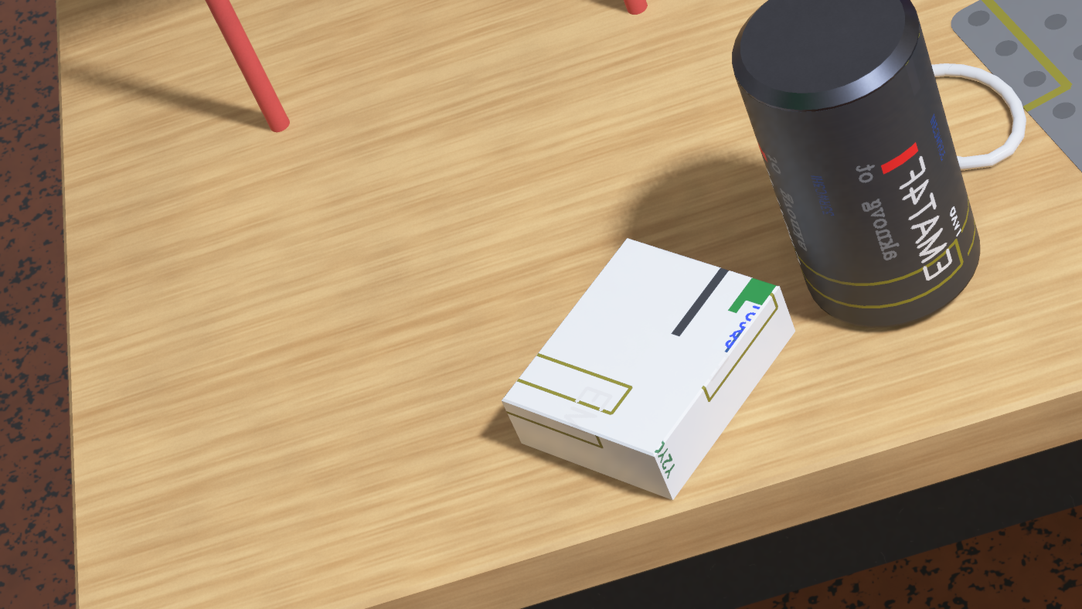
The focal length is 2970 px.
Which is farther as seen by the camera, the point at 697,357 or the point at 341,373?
the point at 341,373

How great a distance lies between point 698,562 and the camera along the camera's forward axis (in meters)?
2.16

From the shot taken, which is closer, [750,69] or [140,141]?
[750,69]

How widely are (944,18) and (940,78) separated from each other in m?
0.03

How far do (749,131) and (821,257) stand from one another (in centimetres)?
12.5

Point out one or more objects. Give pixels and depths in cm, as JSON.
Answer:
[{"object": "can", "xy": [859, 155], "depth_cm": 101.8}]

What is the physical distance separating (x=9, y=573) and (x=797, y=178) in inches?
60.33

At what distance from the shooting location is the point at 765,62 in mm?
1019

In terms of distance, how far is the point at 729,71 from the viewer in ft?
3.95

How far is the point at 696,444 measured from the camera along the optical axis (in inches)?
41.89

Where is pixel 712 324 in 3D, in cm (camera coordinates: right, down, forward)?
(6.2, 0.7, 107.6)

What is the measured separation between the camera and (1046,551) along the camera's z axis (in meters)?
2.16

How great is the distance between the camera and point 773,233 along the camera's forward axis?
113.5cm

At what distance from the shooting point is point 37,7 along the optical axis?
295.4 centimetres

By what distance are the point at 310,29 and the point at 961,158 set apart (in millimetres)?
320

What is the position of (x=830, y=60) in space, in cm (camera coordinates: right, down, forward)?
(9.8, -8.3, 101.0)

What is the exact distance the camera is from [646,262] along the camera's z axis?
1.11m

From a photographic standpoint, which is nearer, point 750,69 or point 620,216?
point 750,69
